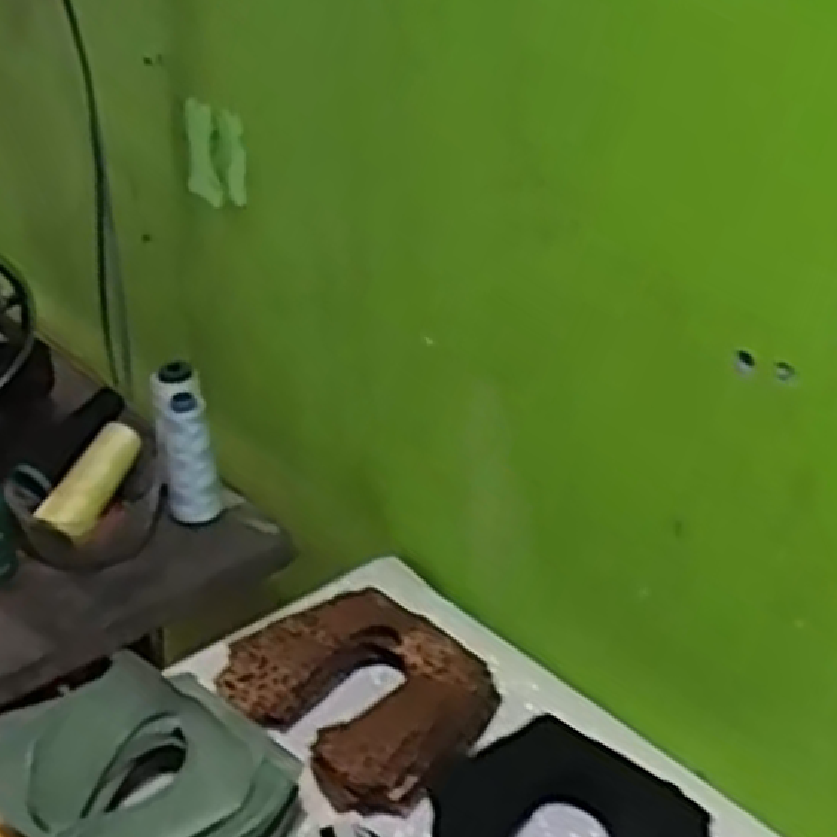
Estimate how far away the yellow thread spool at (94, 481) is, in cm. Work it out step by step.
Edges: (136, 431), (53, 530)
Actual span ~ 10.5 cm
Apparent span = sqrt((136 - 53)**2 + (530 - 431)**2) = 129 px
Focal length ~ 1200 px
Depth = focal length * actual span / apparent span = 1200 * 10.5 / 129 = 97.7 cm
